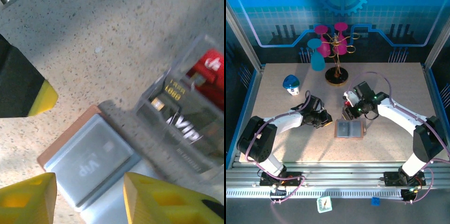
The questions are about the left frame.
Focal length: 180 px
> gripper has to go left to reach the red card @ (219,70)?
nope
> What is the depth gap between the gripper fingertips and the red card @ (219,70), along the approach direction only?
7.5cm
